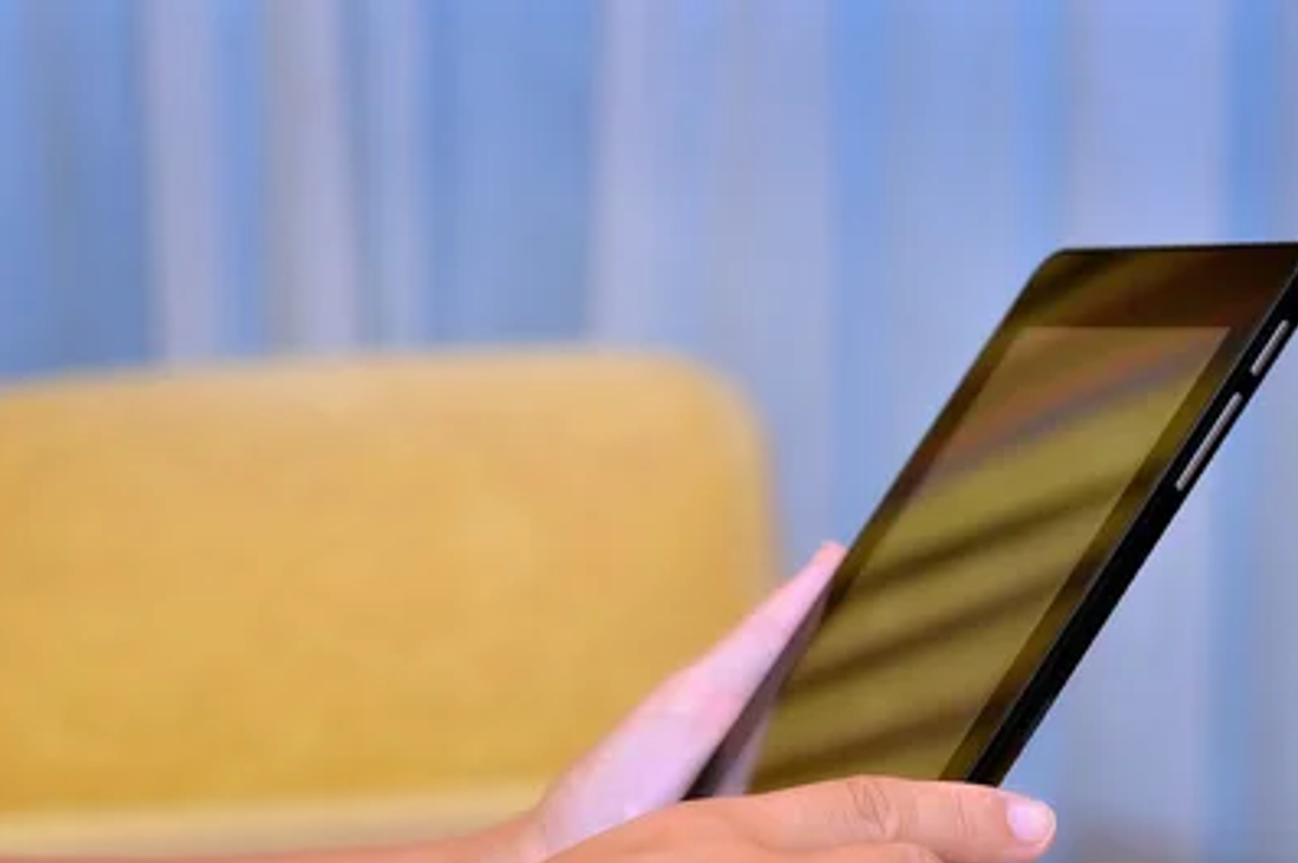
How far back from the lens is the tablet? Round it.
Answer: 0.87 meters.
